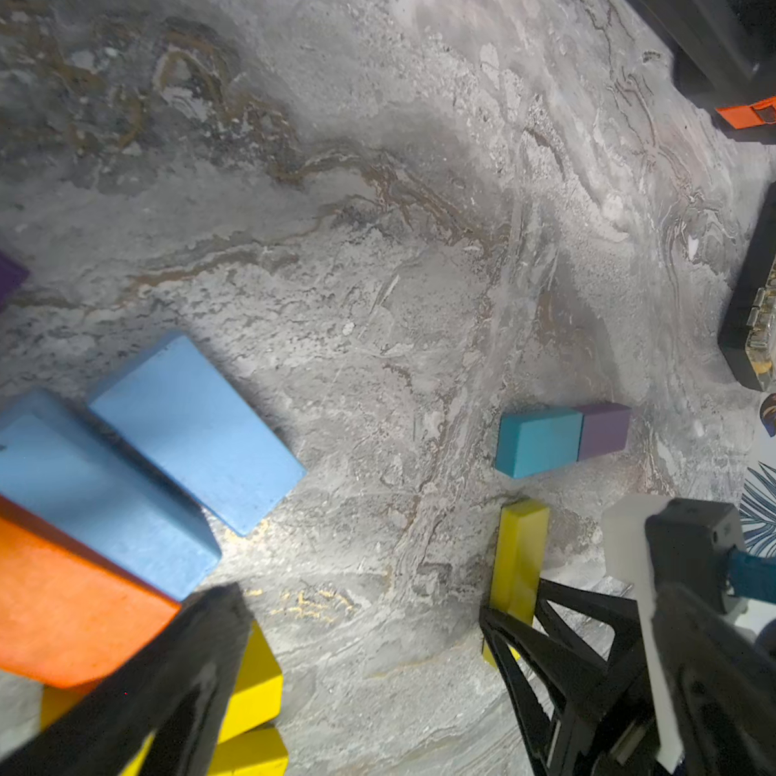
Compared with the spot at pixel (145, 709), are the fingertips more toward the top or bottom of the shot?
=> The fingertips are closer to the top edge than the spot at pixel (145, 709).
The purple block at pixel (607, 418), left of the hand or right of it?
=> Right, that's it.
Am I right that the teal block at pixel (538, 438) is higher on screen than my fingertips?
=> Yes.
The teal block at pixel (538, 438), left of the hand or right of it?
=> Right, that's it.
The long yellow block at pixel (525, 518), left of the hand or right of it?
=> Right, that's it.
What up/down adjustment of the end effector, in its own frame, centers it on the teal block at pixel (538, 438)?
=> The gripper's vertical error to the teal block at pixel (538, 438), expressed in its own frame, is 51 millimeters down.
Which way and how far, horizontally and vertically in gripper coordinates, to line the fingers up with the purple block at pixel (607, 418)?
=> In the gripper's frame, pointing the fingers straight at the purple block at pixel (607, 418) calls for a shift of 103 millimeters to the right and 67 millimeters down.
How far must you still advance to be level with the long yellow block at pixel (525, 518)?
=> 121 millimeters ahead.
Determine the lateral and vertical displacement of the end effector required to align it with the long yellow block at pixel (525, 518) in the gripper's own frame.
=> Move 43 millimeters to the right and 94 millimeters down.
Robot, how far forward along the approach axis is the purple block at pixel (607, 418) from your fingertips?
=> Approximately 176 millimeters.
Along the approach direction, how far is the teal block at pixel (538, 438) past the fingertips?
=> 134 millimeters.
